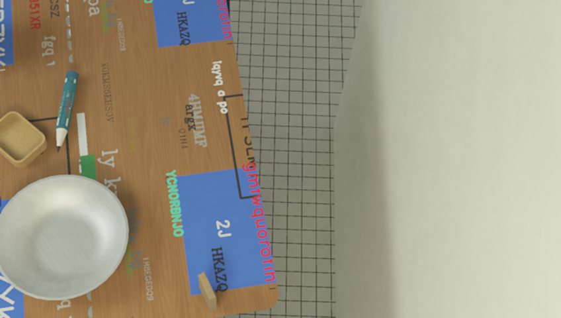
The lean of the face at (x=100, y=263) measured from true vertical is 58°.
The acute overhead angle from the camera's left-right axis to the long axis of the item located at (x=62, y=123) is 87°.
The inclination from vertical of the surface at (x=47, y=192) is 43°.
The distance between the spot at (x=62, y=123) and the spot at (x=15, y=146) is 6.7 centimetres.
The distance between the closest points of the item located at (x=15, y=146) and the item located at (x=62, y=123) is 1.3 centimetres.
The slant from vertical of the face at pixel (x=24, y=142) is 90°.
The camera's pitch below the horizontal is 64°.
